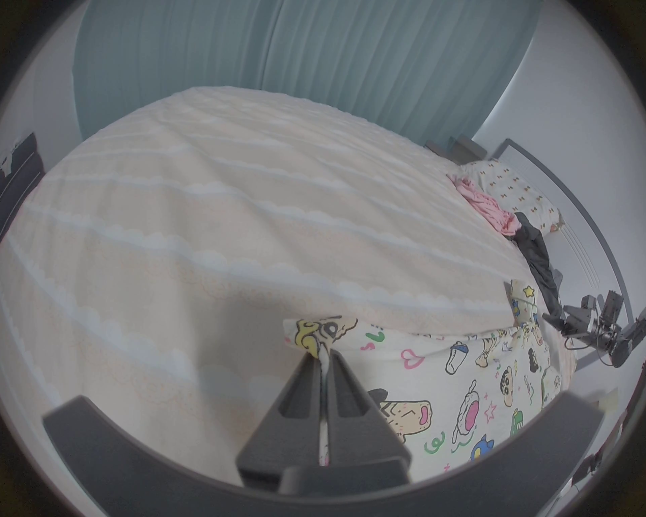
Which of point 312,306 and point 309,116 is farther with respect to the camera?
point 309,116

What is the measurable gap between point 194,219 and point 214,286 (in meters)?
0.07

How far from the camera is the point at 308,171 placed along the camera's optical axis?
229mm

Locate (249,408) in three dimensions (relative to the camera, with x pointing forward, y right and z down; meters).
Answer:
(0.073, -0.040, 0.082)

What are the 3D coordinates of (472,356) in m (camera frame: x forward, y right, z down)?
(0.122, 0.144, 0.094)

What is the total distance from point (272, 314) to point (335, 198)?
156 millimetres

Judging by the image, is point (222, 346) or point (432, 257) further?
point (432, 257)

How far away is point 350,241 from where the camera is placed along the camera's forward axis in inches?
6.80

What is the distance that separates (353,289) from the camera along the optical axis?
0.14 metres

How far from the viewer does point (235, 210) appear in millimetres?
146

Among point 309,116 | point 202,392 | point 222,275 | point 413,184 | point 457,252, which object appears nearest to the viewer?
point 202,392

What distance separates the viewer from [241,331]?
96 millimetres

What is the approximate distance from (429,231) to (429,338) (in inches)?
7.14

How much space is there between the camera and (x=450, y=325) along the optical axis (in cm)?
14.9

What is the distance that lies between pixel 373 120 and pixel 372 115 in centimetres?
3.7

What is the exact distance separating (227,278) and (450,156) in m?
1.68

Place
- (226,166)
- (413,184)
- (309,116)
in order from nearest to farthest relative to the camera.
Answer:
(226,166), (413,184), (309,116)

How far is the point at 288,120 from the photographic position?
1.148ft

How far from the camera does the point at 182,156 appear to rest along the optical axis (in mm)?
171

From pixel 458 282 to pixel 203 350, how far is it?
0.911 ft

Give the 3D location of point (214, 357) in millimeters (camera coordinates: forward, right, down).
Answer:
(83, -62, 57)

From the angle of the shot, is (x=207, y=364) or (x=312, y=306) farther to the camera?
(x=312, y=306)

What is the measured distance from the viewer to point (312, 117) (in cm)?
44.6
